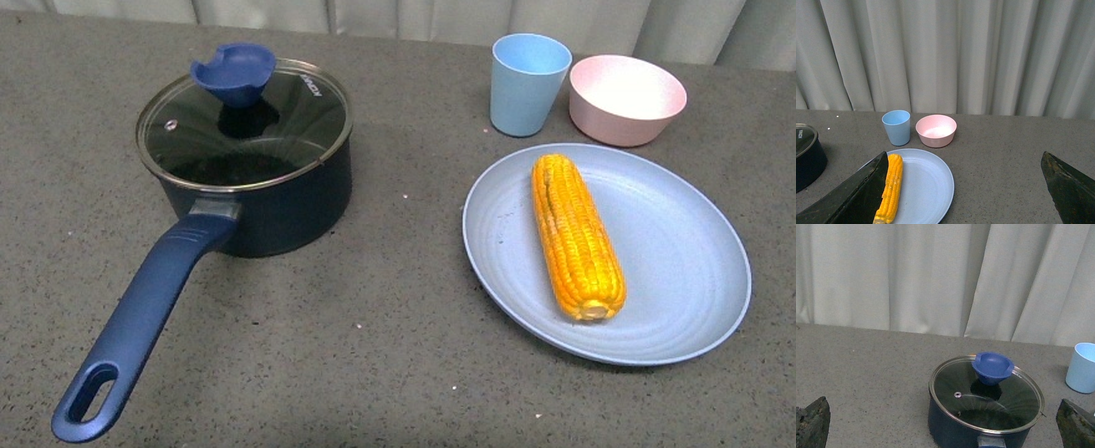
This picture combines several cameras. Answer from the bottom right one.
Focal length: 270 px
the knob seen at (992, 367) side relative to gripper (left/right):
right
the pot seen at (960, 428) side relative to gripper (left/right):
right
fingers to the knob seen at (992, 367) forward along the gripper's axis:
251 mm
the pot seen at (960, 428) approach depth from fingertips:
182 mm
